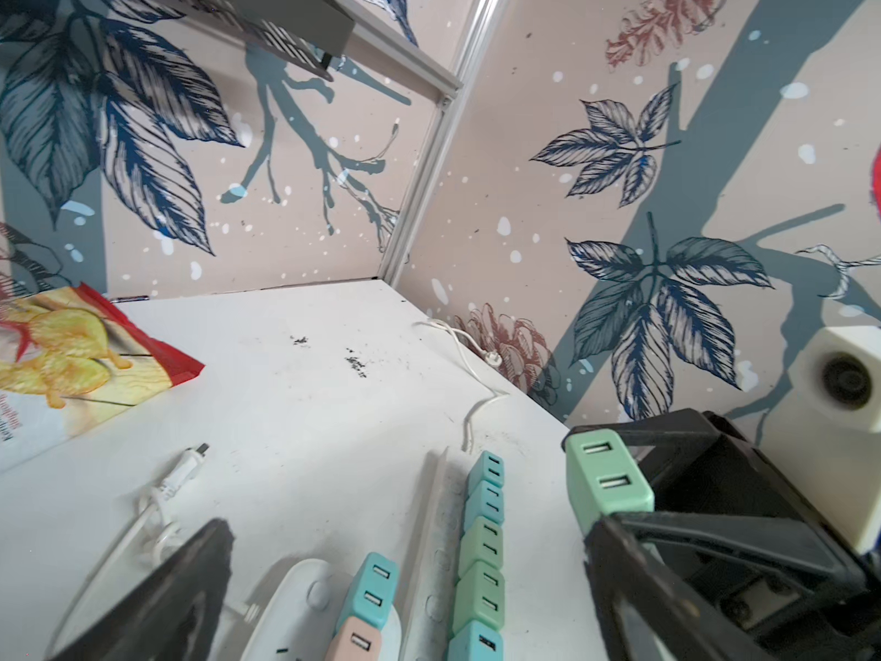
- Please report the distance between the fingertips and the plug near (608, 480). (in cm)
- 11.5 cm
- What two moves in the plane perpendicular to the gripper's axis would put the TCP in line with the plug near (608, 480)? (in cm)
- Right 9.0 cm, then down 4.5 cm
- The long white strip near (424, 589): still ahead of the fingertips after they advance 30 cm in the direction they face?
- Nope
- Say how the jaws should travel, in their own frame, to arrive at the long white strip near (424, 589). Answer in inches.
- Right 0.7 in, then down 9.3 in, then forward 4.8 in
